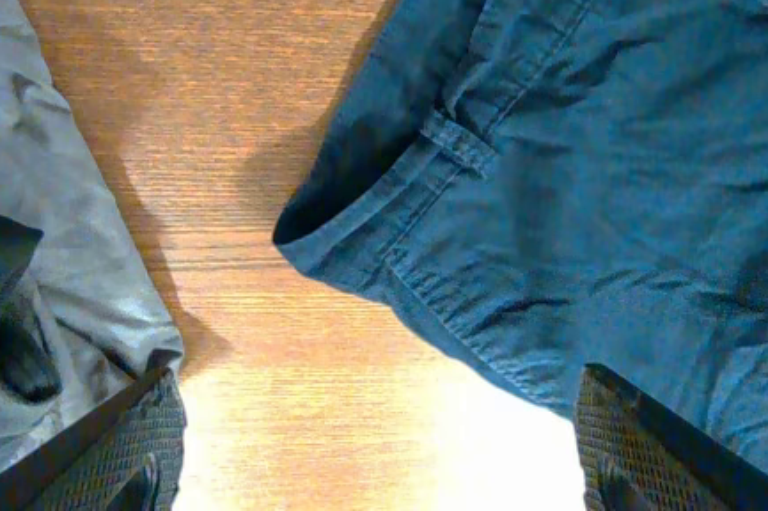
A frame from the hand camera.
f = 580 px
Whether the blue fabric at column 626, row 183 is to the gripper's right. Answer in JSON. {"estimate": true}
What is the depth value of the blue fabric at column 626, row 183? (Unit: inches) Answer in JSON. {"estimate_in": 10.2}
